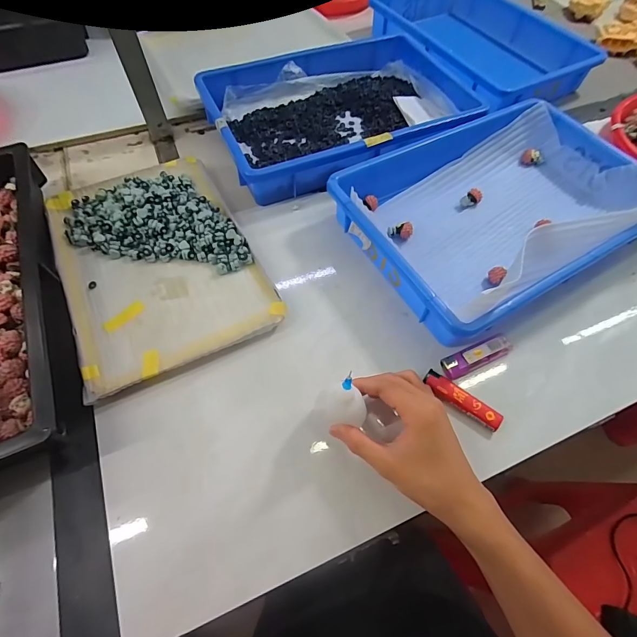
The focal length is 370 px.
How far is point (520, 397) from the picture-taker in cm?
36.1

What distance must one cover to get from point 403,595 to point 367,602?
0.042 m

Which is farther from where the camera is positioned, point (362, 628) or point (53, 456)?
point (362, 628)

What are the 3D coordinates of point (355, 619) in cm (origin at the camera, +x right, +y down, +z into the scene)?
(4.2, 33.8, 41.1)

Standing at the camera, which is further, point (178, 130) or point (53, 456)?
point (178, 130)

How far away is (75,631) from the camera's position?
268mm

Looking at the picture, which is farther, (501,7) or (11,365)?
(501,7)

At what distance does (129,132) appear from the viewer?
578mm

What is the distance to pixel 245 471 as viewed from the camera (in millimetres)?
318

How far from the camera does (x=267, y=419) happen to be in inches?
13.43

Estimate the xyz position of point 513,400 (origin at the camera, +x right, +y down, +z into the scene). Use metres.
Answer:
(0.191, 0.080, 0.359)

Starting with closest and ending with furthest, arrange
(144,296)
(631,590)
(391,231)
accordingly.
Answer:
1. (144,296)
2. (391,231)
3. (631,590)

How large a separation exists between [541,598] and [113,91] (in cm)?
91.5

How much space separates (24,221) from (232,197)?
0.240 metres

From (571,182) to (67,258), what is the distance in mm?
671

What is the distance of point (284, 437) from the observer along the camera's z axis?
334 mm

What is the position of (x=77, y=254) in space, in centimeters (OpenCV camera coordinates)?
(-28.7, -7.6, 43.6)

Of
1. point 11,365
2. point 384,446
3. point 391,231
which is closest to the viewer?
point 384,446

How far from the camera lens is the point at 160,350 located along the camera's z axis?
1.201 feet

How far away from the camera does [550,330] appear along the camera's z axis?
16.05 inches

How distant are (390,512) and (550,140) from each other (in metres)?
0.545

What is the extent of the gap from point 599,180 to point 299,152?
0.414 meters

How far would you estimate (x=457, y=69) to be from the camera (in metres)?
0.576
